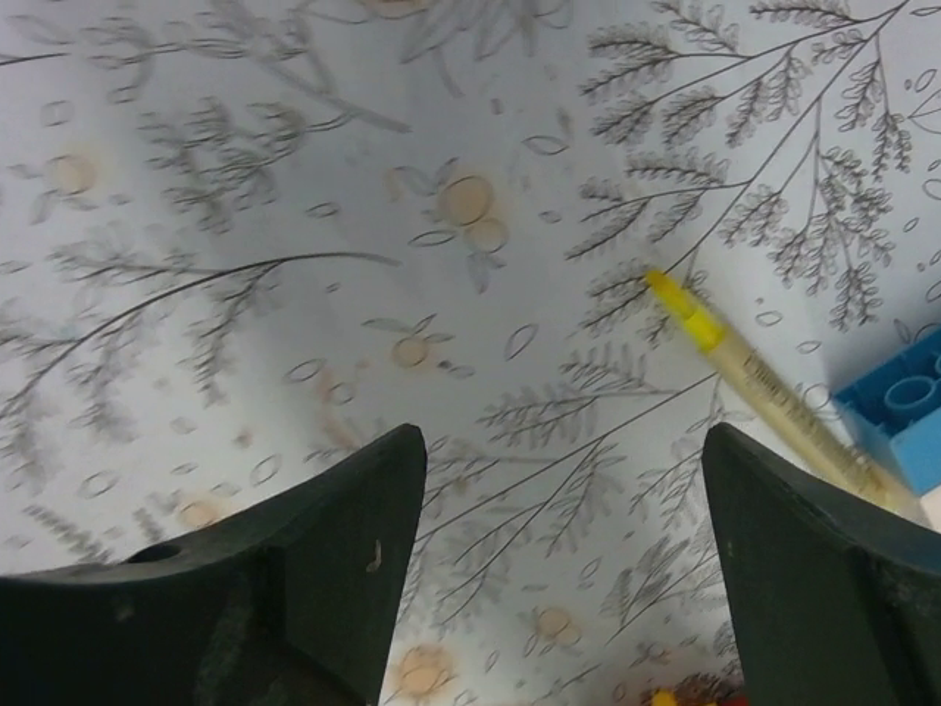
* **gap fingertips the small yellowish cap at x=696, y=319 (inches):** 1.9
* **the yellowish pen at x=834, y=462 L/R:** right
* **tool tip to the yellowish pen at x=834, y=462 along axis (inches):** 0.6
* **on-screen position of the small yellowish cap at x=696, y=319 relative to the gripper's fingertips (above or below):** above
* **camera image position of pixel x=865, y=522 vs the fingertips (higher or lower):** lower
